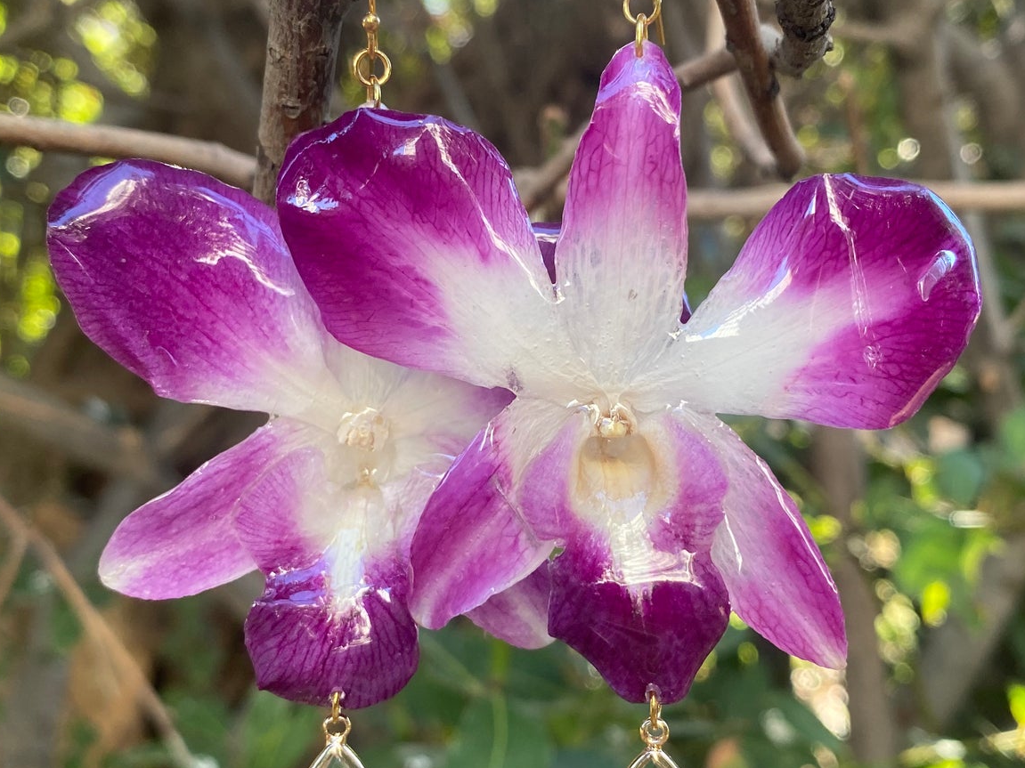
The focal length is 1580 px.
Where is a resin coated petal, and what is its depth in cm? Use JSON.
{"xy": [628, 222], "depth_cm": 15.0}
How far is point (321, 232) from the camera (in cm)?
14.4
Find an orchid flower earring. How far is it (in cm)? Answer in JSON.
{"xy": [629, 385], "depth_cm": 15.3}
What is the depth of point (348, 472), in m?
0.162
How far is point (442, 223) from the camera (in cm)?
14.6
